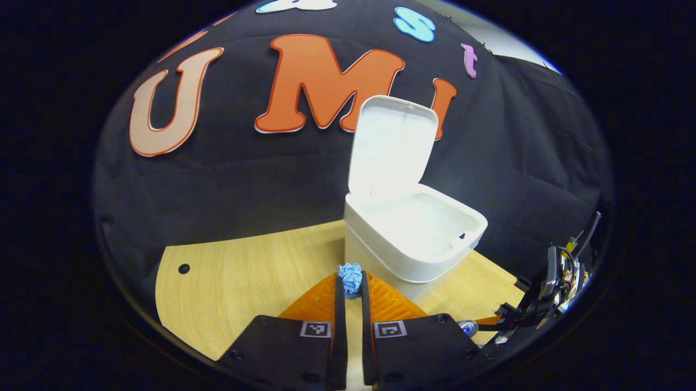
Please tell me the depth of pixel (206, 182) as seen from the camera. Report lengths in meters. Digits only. 0.313
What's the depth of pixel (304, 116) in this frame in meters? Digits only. 0.352
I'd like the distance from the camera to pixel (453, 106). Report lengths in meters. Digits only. 0.516
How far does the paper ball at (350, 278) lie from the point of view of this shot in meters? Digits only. 0.123
